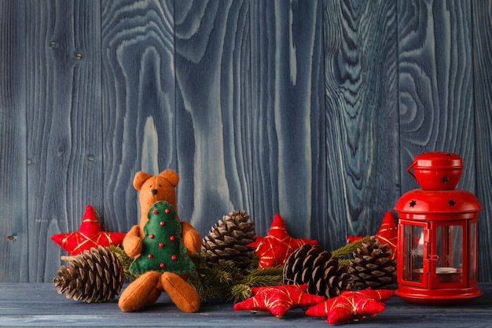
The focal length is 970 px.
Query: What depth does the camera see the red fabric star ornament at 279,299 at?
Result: ~1.28 m.
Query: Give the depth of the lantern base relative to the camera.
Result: ~1.33 m.
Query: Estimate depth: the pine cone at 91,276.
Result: ~1.37 m.
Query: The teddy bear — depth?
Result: ~1.34 m.
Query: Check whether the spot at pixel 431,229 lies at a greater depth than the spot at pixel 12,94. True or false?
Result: False.
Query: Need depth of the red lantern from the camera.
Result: ~1.35 m.
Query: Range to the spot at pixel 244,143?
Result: ~1.55 m.
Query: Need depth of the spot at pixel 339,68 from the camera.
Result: ~1.54 m.
